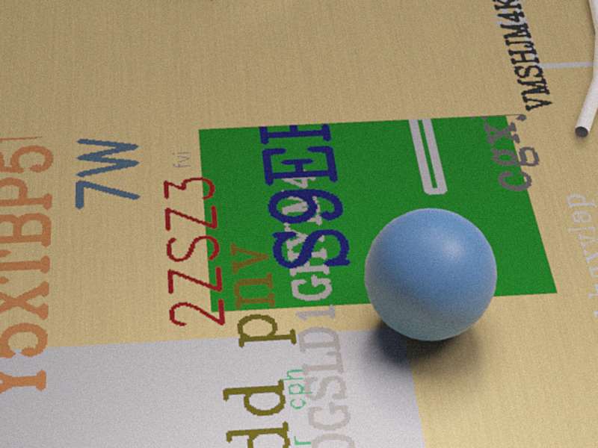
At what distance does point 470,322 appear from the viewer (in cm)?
53.1

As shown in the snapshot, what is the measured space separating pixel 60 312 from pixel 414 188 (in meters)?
0.138

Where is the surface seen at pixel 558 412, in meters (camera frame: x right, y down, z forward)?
(0.082, 0.060, 0.524)

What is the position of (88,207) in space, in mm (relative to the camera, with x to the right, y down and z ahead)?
(-75, -6, 594)

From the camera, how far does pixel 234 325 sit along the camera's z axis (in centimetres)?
55.1

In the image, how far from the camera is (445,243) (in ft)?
1.708

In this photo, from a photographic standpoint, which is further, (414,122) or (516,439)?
(414,122)

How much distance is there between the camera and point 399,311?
52.5 cm

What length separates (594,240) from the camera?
0.584 meters

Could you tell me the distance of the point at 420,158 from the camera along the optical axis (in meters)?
0.616

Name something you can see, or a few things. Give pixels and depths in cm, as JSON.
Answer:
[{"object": "ball", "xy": [430, 274], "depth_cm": 51.8}]

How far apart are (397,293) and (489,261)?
32 mm

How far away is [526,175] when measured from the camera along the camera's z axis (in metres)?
0.610

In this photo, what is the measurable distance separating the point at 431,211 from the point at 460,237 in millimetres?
15

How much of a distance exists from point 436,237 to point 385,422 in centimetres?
6.0

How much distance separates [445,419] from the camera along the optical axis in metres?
0.521

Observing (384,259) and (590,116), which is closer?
(384,259)

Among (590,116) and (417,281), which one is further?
(590,116)
